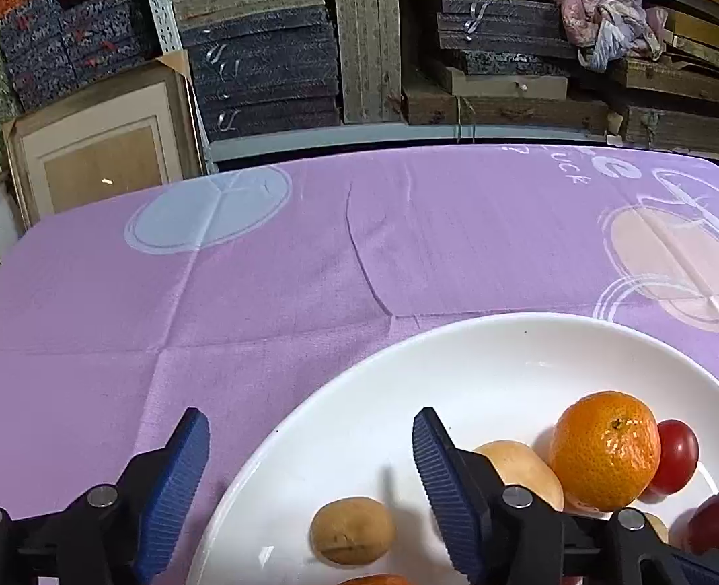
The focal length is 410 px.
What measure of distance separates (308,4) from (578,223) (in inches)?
36.00

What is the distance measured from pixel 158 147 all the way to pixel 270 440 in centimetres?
103.0

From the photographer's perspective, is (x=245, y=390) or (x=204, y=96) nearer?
(x=245, y=390)

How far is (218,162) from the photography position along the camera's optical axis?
1118 mm

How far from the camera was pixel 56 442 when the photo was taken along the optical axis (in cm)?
18.4

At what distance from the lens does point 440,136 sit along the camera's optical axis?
107.6 cm

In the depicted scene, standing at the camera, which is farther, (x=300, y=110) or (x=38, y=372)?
(x=300, y=110)

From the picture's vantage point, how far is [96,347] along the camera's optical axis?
0.787 feet

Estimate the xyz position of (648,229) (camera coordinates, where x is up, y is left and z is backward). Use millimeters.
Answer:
(57, -257, -298)

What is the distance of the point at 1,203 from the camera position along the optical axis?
0.93 meters

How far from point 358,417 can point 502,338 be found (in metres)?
0.07

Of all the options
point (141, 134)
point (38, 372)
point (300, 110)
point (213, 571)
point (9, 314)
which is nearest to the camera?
point (213, 571)

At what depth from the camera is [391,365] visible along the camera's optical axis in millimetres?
171

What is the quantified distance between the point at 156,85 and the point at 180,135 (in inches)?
6.09

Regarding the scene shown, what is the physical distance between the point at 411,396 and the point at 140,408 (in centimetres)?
15.0

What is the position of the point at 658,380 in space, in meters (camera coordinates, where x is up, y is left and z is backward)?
(-0.040, -0.147, -0.159)

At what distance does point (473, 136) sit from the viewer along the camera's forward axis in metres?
1.06

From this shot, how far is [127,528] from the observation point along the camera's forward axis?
0.06 m

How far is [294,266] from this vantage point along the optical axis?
28.6cm

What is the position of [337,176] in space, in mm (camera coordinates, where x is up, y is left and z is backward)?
(110, 20, -382)

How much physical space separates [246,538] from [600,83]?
4.285 ft

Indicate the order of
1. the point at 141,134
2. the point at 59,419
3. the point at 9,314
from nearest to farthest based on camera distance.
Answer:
the point at 59,419
the point at 9,314
the point at 141,134
